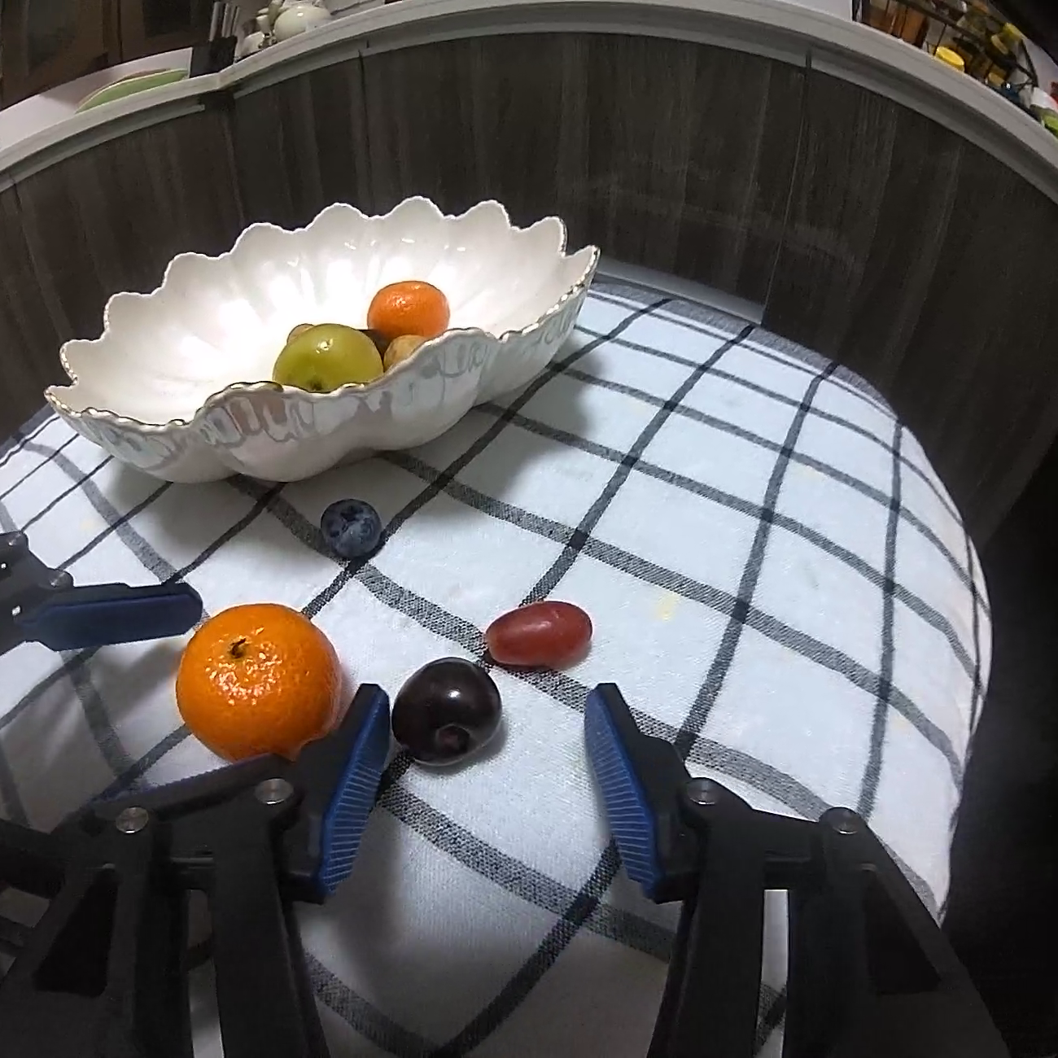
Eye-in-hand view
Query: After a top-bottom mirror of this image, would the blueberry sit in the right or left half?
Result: Left.
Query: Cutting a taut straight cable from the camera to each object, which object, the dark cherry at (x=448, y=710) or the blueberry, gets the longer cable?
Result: The blueberry.
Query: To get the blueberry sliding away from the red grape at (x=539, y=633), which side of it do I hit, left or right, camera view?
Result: Right.
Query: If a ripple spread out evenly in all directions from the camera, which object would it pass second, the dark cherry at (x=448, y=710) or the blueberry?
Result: The blueberry.
